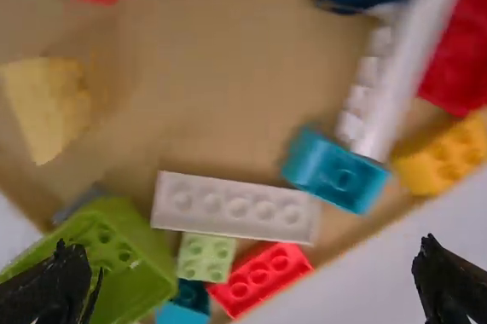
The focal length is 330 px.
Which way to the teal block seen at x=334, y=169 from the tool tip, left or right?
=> Right.
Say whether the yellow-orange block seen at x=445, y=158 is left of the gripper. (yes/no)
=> No.
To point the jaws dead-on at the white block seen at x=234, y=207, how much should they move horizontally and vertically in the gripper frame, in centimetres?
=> Left: 0.9 cm, down: 4.8 cm.
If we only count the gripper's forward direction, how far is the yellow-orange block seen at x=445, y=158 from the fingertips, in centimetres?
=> 10.3 cm.
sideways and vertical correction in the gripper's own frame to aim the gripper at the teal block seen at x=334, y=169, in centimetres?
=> Right: 5.0 cm, down: 2.6 cm.
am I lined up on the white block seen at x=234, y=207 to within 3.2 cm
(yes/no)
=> No.
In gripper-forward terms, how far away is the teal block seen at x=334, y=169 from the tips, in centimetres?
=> 9.6 cm.
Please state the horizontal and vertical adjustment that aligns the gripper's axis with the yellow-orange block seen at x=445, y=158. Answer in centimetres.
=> Right: 11.8 cm, down: 2.3 cm.
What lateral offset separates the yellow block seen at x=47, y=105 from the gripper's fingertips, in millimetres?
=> Left: 91 mm.
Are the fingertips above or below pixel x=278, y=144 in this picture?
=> Below.
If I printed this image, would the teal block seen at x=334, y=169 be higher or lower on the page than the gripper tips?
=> Higher.
